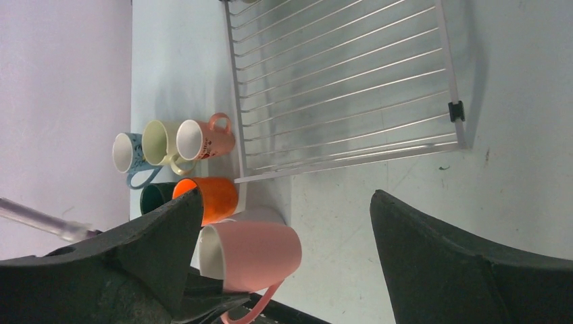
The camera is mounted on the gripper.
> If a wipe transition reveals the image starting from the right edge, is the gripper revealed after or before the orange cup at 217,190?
Before.
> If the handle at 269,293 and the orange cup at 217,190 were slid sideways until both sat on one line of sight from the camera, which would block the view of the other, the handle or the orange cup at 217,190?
The handle.
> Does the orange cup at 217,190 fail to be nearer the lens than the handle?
Yes.
